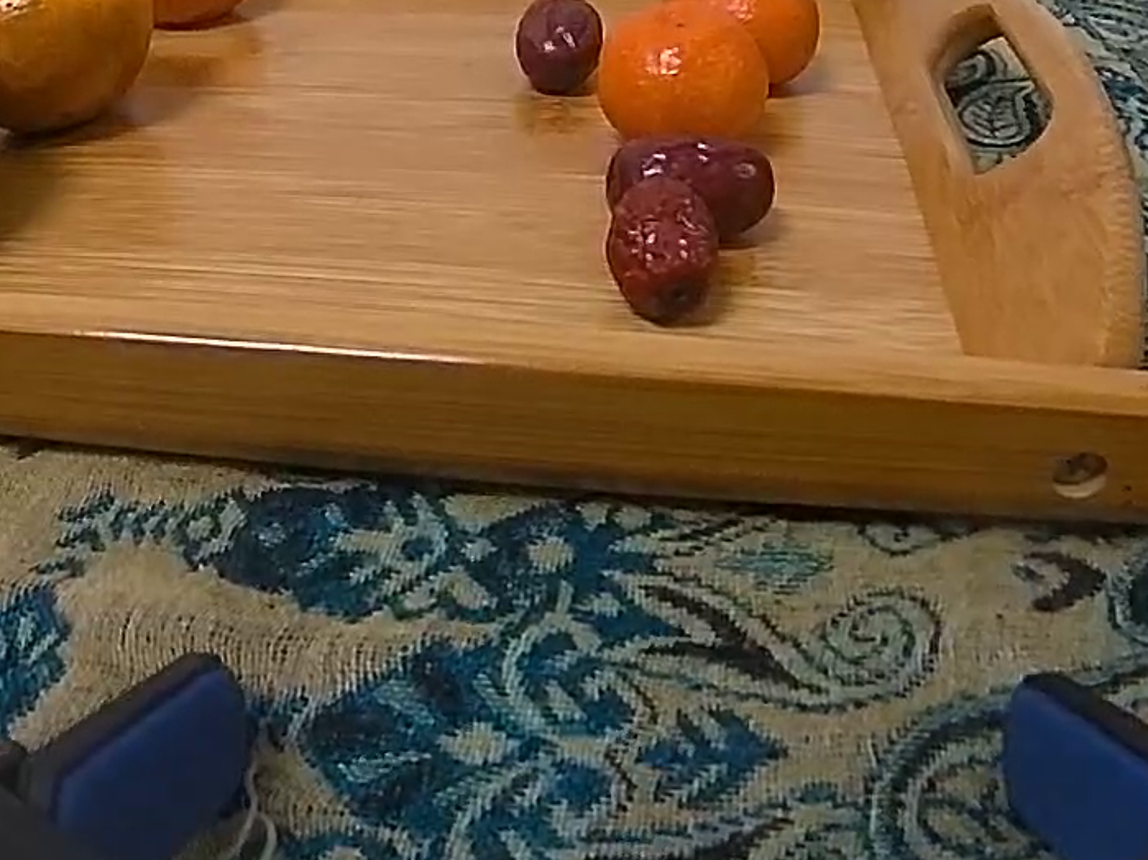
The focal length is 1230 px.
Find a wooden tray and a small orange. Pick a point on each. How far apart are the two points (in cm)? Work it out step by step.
Wooden tray: at (327, 242), depth ~ 23.0 cm
Small orange: at (674, 73), depth ~ 24.9 cm
Difference across the image ~ 7.7 cm
Depth difference = 24.9 - 23.0 = 1.9 cm
Straight-line distance = sqrt(difference across the image**2 + depth difference**2) = sqrt(7.7**2 + 1.9**2) = 7.9 cm
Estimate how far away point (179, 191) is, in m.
0.245
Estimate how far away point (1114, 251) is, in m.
0.192
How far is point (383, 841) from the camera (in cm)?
14.0
